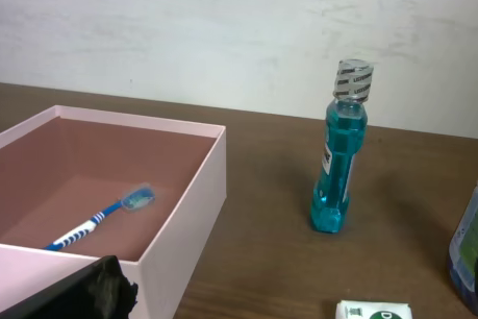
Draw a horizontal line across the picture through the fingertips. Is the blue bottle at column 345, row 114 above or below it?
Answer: Above.
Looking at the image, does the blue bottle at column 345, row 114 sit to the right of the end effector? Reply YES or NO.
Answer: YES.
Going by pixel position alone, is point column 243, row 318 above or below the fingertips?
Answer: Below.
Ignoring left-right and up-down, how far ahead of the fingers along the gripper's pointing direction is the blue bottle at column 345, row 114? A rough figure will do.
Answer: 21 centimeters.
